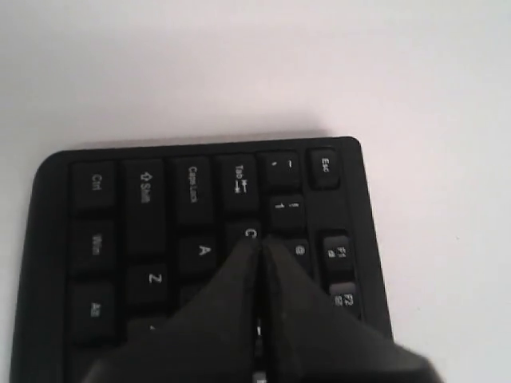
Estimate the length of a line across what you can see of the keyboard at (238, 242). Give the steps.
Real span ~ 14.1 cm
Edges: (21, 274), (373, 223)
Span in the image = sqrt((373 - 21)**2 + (274 - 223)**2) = 356 px
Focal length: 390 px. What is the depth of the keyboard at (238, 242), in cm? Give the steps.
Depth = focal length * real span / span in the image = 390 * 14.1 / 356 = 15.4 cm
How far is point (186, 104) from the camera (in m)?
0.19
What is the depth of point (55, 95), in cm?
17.9
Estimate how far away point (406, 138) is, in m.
0.20
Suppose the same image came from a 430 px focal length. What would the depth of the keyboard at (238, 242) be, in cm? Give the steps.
Depth = focal length * real span / span in the image = 430 * 14.1 / 356 = 17.0 cm
